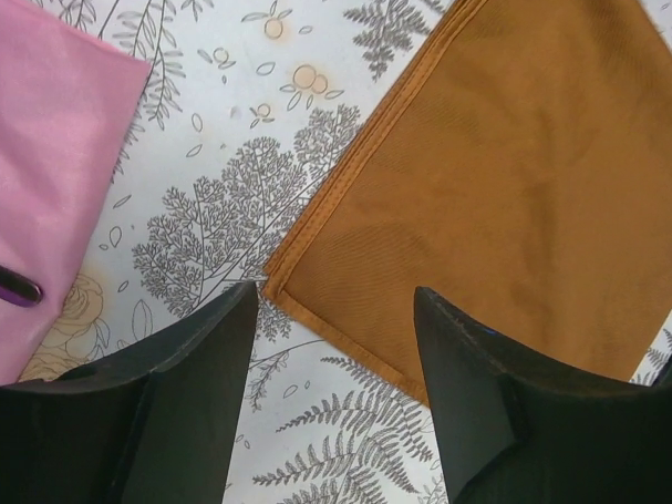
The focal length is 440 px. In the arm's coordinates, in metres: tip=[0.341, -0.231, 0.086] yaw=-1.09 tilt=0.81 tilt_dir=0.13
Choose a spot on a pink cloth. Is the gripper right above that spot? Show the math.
Pink cloth: at (66, 91)
Going straight down, the gripper lands at: (292, 264)
Offset right in the image ≈ -0.084 m
Offset up in the image ≈ 0.069 m
Image right, in the arm's axes = (cos(yaw), sin(yaw)) = (cos(-1.09), sin(-1.09)) = (0.462, -0.887)
Image up, in the arm's axes = (-sin(yaw), cos(yaw)) = (0.887, 0.462)
Move = offset right * image right + offset up * image up = -0.084 * (0.462, -0.887) + 0.069 * (0.887, 0.462) = (0.022, 0.106) m
Goal = tip + move = (0.341, -0.231) + (0.022, 0.106) = (0.363, -0.125) m
Length of the move = sqrt(0.022^2 + 0.106^2) = 0.108 m
Lined up (within 0.02 m)? 0.108 >= 0.02, so no
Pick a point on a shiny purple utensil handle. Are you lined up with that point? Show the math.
Shiny purple utensil handle: at (12, 287)
Going straight down, the gripper lands at: (292, 264)
Offset right in the image ≈ -0.114 m
Offset up in the image ≈ -0.003 m
Image right, in the arm's axes = (cos(yaw), sin(yaw)) = (cos(-1.09), sin(-1.09)) = (0.462, -0.887)
Image up, in the arm's axes = (-sin(yaw), cos(yaw)) = (0.887, 0.462)
Move = offset right * image right + offset up * image up = -0.114 * (0.462, -0.887) + (-0.003) * (0.887, 0.462) = (-0.055, 0.100) m
Goal = tip + move = (0.341, -0.231) + (-0.055, 0.100) = (0.286, -0.131) m
Length of the move = sqrt((-0.055)^2 + 0.100^2) = 0.114 m
Lined up (within 0.02 m)? 0.114 >= 0.02, so no
